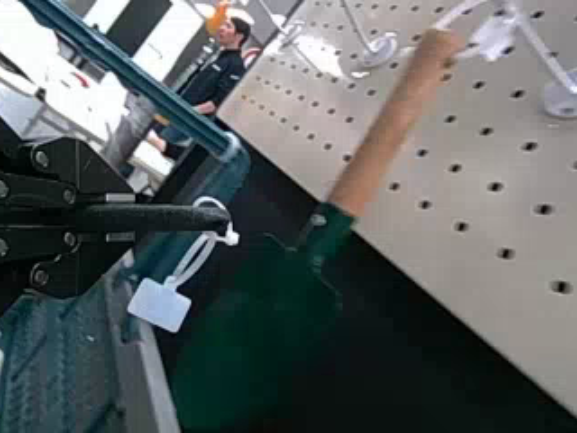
Distance of the spot at pixel (x=415, y=390) from camera < 35 centimetres? Write 1 for yes and 0 for no.
Answer: 1
Between the spot at pixel (x=500, y=192) and the spot at pixel (x=305, y=163), what's closest to the camera?
Answer: the spot at pixel (x=500, y=192)
Tell me the distance from the viewpoint to the spot at pixel (x=545, y=276).
Answer: 18.3 centimetres
Let me know the depth of the spot at pixel (x=545, y=188).
Answer: 20.1 centimetres
Tell me which of the spot at pixel (x=318, y=184) and the spot at pixel (x=258, y=139) is more distant from the lens.
Answer: the spot at pixel (x=258, y=139)
how far is it the spot at pixel (x=318, y=184) to the spot at pixel (x=545, y=188)
Answer: 16.5 centimetres
Say how far the spot at pixel (x=415, y=390) is from the spot at pixel (x=545, y=276).
Answer: 9.5 centimetres
